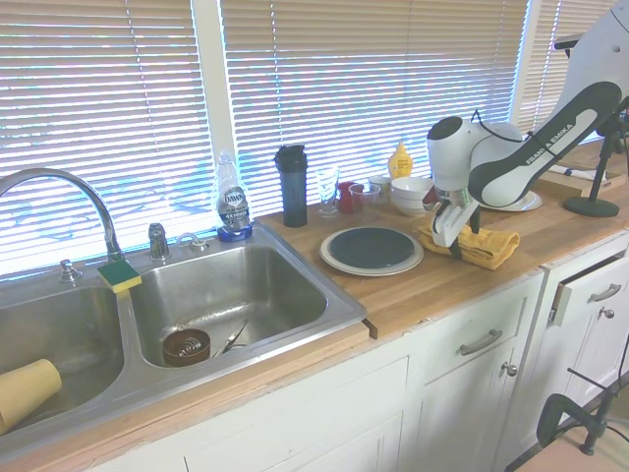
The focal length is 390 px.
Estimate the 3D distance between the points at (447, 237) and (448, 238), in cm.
0.7
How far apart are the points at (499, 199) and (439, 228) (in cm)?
16.8
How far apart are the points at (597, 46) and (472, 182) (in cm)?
25.6
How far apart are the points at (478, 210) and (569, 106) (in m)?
0.386
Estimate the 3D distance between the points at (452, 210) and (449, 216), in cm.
1.7
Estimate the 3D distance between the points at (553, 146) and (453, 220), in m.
0.272
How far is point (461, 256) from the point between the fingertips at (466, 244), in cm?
4.8
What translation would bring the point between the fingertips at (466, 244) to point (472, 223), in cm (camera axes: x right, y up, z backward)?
1.1, 5.1, 0.8
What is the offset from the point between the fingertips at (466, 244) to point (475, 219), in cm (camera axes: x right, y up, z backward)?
1.1, 6.0, 2.6
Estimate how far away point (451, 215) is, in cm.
83.5
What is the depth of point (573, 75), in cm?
58.6
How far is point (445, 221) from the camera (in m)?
0.827
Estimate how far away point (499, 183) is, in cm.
66.8
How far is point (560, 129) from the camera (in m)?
0.595
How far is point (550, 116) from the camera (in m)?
0.607
